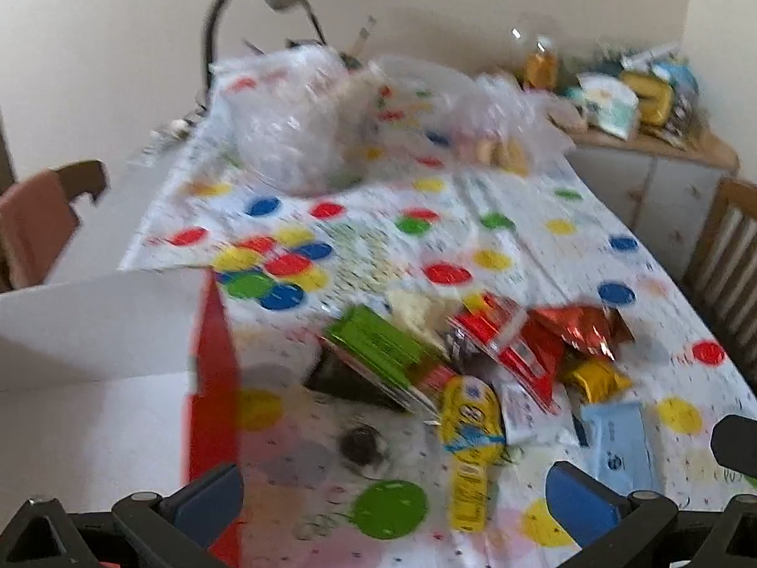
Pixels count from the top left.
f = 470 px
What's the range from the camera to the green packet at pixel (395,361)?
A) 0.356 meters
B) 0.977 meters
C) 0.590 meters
A
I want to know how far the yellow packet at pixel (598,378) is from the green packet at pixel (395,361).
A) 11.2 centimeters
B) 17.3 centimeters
B
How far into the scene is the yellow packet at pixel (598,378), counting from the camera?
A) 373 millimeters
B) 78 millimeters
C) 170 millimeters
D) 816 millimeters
A
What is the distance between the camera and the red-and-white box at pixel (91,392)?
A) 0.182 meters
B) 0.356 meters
B
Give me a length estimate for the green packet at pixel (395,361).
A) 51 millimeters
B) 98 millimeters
B
